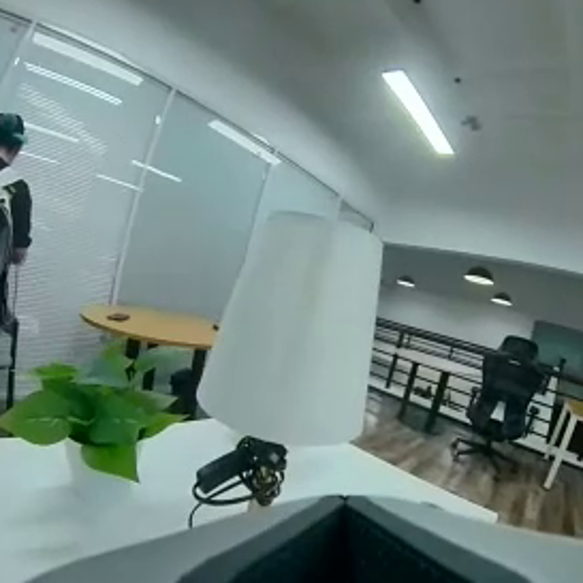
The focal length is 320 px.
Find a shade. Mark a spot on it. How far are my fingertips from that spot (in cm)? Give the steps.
Where the fingertips would meet: at (359, 482), depth: about 11.0 cm
Shade: at (285, 376), depth: about 22.3 cm
Forward = object depth - fingertip depth = 22.3 - 11.0 = 11.3 cm
Right of the fingertips: about -4.5 cm
Down from the fingertips: about -2.3 cm
Total distance = sqrt(forward^2 + right^2 + down^2) = sqrt(11.3^2 + (-4.5)^2 + (-2.3)^2) = 12.4 cm
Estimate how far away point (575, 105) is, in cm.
223.9
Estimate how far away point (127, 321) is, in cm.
154.7
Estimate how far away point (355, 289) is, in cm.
24.1
